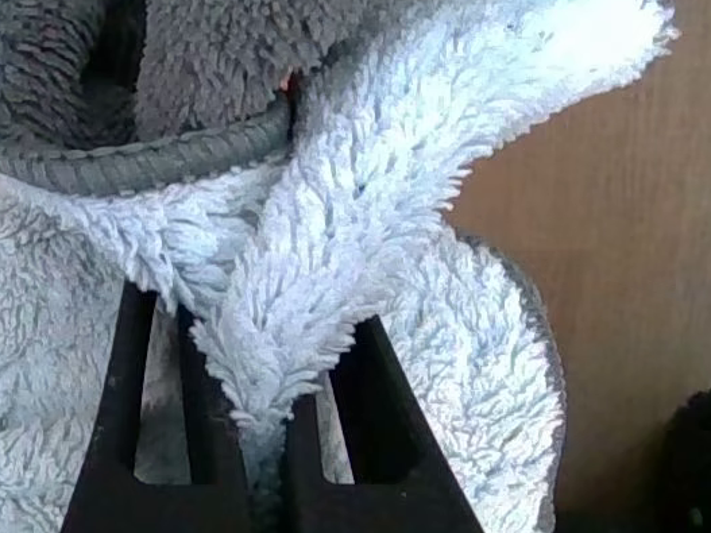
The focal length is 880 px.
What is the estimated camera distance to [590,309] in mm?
554

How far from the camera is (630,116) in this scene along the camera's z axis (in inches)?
19.99

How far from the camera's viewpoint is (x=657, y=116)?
511 millimetres

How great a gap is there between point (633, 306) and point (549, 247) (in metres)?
0.067

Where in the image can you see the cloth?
(240, 166)

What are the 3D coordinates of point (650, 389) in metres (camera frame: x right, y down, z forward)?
(0.174, 0.075, 0.587)

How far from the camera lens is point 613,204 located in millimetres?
528

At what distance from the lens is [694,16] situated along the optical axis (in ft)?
1.614

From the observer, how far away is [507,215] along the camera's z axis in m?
0.519

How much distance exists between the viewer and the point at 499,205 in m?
0.516

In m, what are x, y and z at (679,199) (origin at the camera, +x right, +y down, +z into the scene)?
(0.173, -0.038, 0.534)

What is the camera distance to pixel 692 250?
0.549 m
